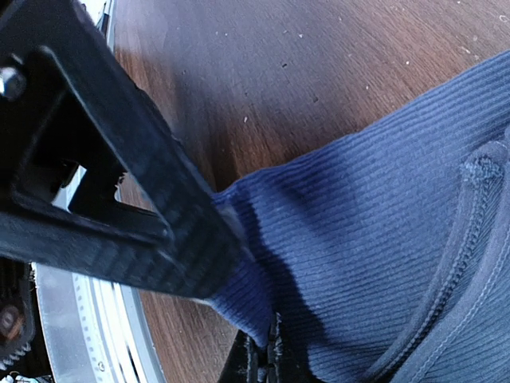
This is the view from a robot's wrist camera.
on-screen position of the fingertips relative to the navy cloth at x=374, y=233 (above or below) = below
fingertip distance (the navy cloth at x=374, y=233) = 56 mm
